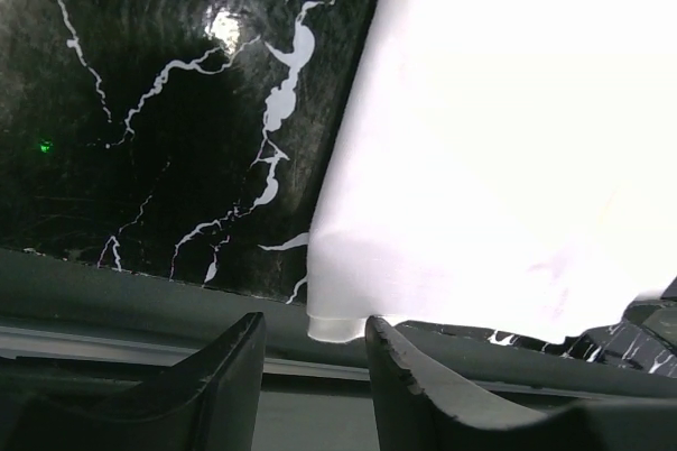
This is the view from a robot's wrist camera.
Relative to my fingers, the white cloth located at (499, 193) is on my right.
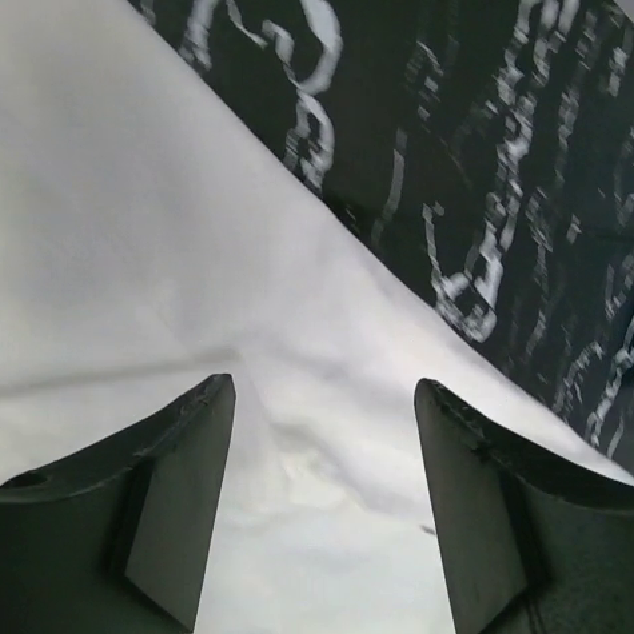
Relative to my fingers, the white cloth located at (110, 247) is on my left.
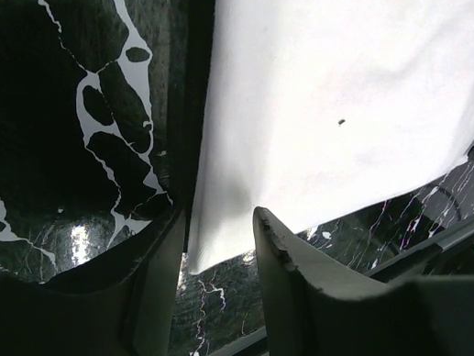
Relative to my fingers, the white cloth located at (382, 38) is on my right.
